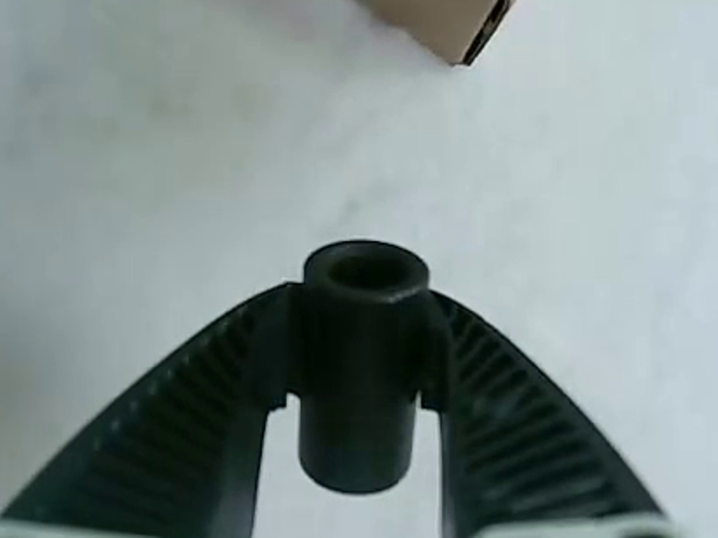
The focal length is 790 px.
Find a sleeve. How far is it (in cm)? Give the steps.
Position in the image: (365, 395)
Edge pixels: (363, 494), (374, 241)
Span in the image = √((374 − 363)² + (494 − 241)²) = 253 px
Actual span ≈ 4.4 cm
Distance = focal length × actual span / span in the image = 790 × 4.4 / 253 = 13.7 cm
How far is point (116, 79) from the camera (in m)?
0.223
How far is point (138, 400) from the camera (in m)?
0.103
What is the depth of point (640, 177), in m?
0.233
